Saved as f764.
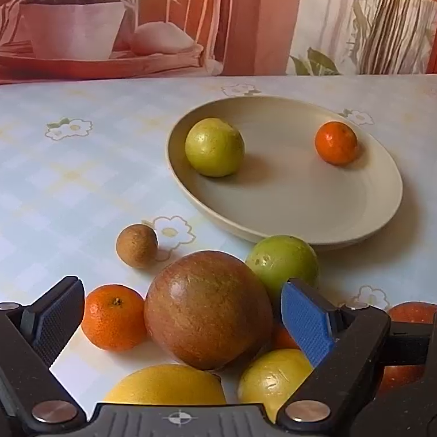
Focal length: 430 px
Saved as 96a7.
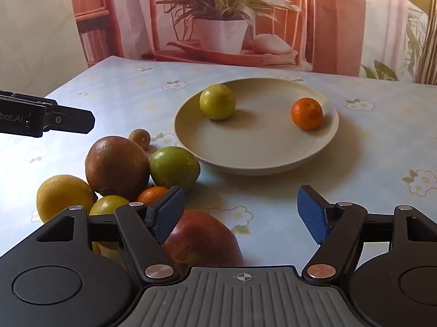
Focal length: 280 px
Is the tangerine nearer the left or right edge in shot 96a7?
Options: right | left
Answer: right
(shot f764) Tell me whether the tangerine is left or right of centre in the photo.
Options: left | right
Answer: left
